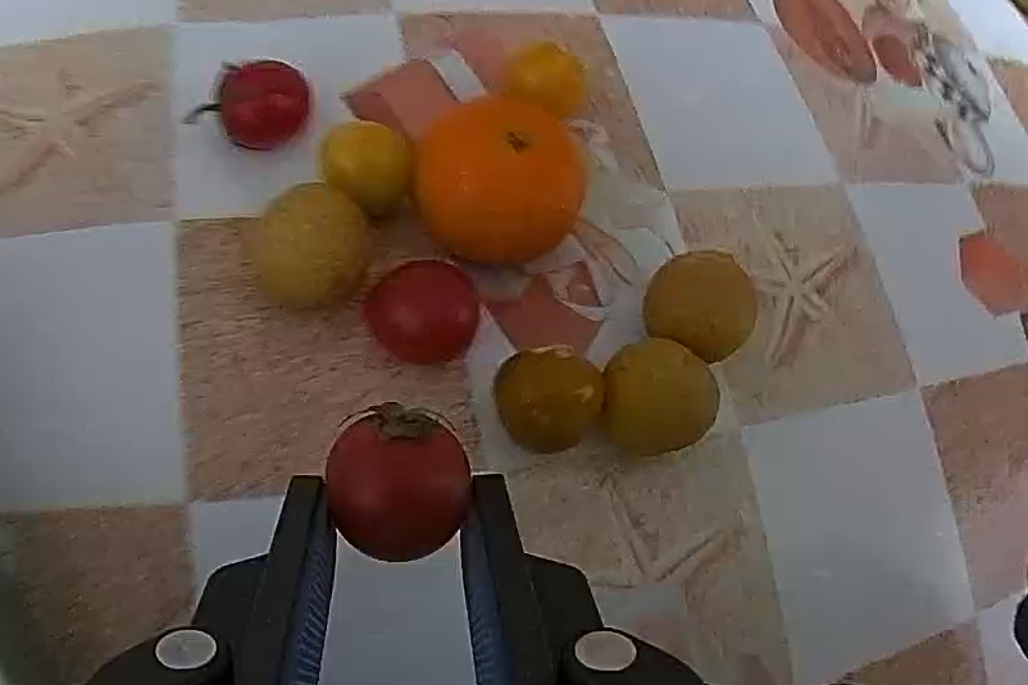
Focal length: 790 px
Could you tell me the width of the red tomato? (Unit: millimeters) 21
